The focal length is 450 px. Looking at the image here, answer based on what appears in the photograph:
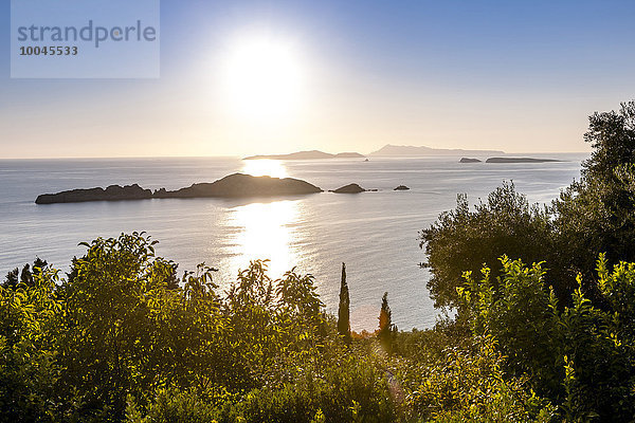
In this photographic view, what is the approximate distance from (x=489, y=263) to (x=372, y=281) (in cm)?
4515

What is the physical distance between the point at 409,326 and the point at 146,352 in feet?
158

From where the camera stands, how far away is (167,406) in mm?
7523

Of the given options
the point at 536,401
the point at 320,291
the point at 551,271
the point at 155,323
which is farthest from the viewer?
the point at 320,291

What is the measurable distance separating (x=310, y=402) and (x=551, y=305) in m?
5.64

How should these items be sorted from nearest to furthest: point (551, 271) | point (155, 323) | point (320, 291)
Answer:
point (155, 323)
point (551, 271)
point (320, 291)

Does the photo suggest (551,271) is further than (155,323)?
Yes

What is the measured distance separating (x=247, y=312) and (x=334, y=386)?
9.63ft

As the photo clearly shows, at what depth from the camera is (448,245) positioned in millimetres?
28188

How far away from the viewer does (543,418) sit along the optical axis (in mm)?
6961

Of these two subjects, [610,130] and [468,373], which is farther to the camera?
[610,130]

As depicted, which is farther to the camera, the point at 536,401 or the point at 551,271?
the point at 551,271

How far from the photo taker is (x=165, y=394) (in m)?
7.73

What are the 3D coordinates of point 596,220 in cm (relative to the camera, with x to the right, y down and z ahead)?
(1412, 46, 2273)

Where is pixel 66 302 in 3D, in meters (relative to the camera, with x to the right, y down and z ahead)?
(-5.24, 1.91, 9.37)

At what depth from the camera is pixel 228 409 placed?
804 centimetres

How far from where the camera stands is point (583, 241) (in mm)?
23047

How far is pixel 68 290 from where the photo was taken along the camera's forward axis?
9.41 m

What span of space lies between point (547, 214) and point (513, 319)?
847 inches

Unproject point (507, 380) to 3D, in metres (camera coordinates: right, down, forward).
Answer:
(4.00, 3.56, 9.46)

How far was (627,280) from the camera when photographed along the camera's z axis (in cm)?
1001

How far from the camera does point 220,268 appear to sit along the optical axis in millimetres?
76250

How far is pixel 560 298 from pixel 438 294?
7937 mm
